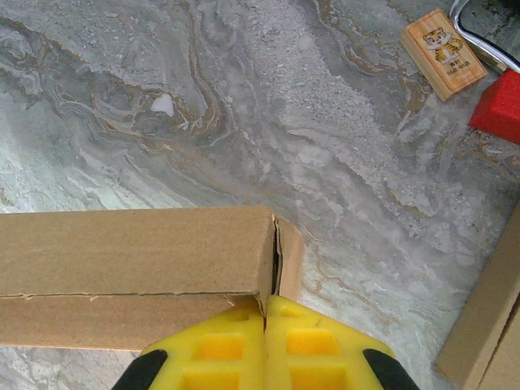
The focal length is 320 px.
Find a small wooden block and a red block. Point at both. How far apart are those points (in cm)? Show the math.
Small wooden block: pixel (443, 56), depth ≈ 22.0 cm
Red block: pixel (496, 117), depth ≈ 20.1 cm
Gap in the image plane ≈ 5.3 cm
Depth gap = 22.0 - 20.1 = 1.9 cm
Distance = √(gap in the image plane² + depth gap²) = √(5.3² + 1.9²) = 5.6 cm
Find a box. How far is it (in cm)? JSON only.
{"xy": [188, 256], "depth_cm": 8.9}
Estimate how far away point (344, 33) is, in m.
0.249
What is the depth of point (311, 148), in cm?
24.2
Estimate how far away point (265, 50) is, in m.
0.258
